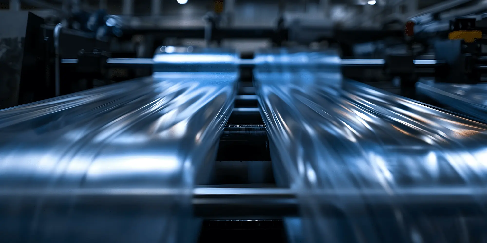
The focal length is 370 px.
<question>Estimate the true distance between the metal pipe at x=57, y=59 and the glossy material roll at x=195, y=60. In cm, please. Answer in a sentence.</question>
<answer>Taking depth into account, the metal pipe at x=57, y=59 and the glossy material roll at x=195, y=60 are 64.4 centimetres apart.</answer>
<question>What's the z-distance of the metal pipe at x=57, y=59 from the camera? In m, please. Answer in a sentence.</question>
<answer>In this image, the depth of the metal pipe at x=57, y=59 is roughly 1.560 metres.</answer>
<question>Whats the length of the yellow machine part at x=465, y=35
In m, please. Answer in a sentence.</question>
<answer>Based on the photo, the length of the yellow machine part at x=465, y=35 is estimated at 0.136 metres.</answer>
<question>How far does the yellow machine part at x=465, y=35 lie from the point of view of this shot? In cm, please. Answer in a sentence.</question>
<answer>In camera coordinates, the yellow machine part at x=465, y=35 has a depth of 149.3 centimetres.</answer>
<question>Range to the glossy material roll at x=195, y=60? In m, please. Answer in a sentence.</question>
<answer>The glossy material roll at x=195, y=60 has a depth from the camera of 1.911 metres.</answer>
